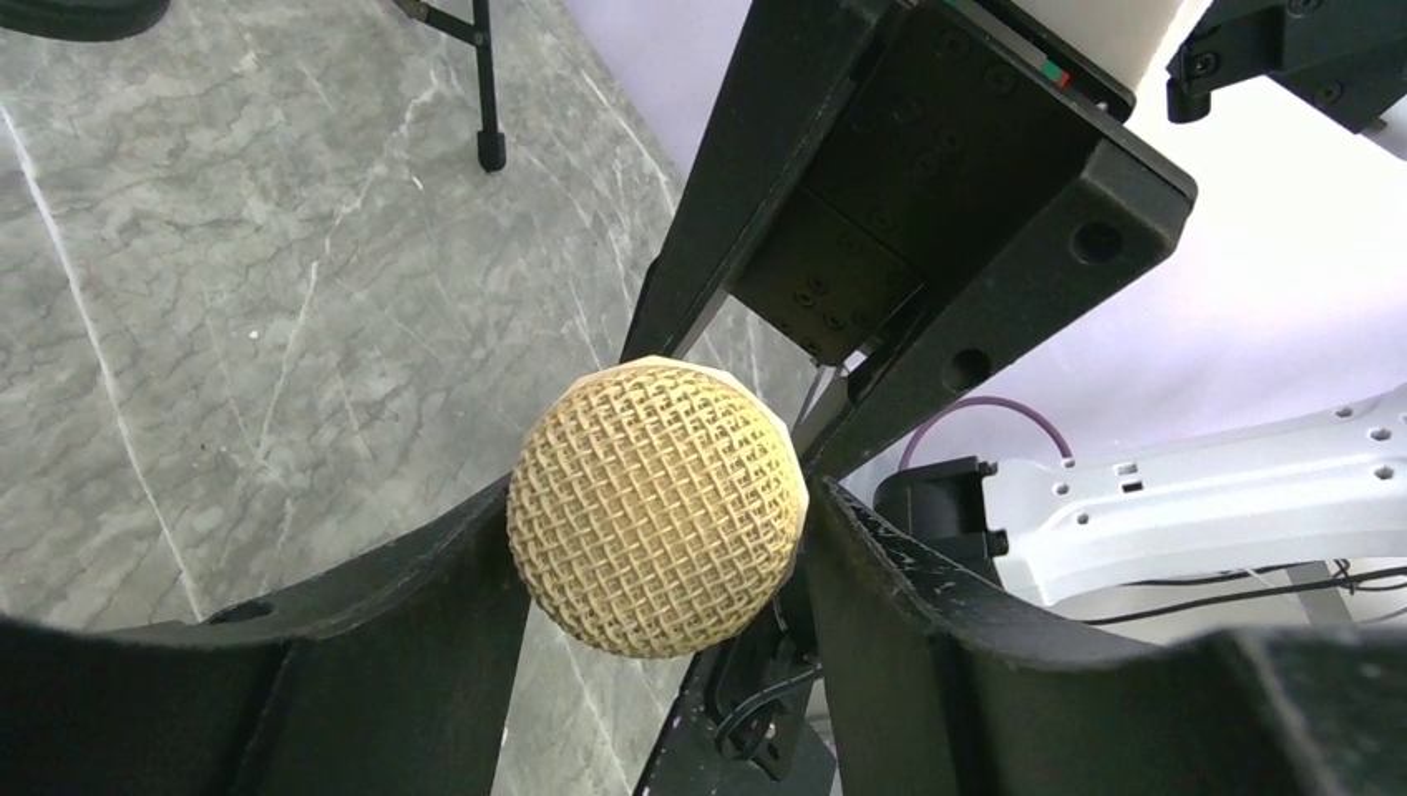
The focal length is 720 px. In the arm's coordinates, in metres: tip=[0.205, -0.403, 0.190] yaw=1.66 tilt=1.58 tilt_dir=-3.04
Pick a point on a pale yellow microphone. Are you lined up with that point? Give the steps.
Pale yellow microphone: pixel (657, 488)
Where the gripper would land if lowered vertically: (300, 672)
Offset right in the picture ≈ -0.029 m (measured in the arm's xy plane; from this camera angle, the point appears right of the landing spot)
Offset up in the picture ≈ -0.025 m (measured in the arm's xy plane; from this camera angle, the point appears above the landing spot)
Picture right, in the arm's axes = (cos(yaw), sin(yaw)) = (cos(1.66), sin(1.66)) = (-0.089, 0.996)
Picture up, in the arm's axes = (-sin(yaw), cos(yaw)) = (-0.996, -0.089)
Move = offset right × picture right + offset up × picture up = -0.029 × (-0.089, 0.996) + (-0.025) × (-0.996, -0.089) = (0.027, -0.027) m
Goal = tip + move = (0.205, -0.403) + (0.027, -0.027) = (0.232, -0.430) m
Length of the move = √(0.027² + (-0.027)²) = 0.038 m
Lined up (within 0.02 m)? 0.038 ≥ 0.02, so no
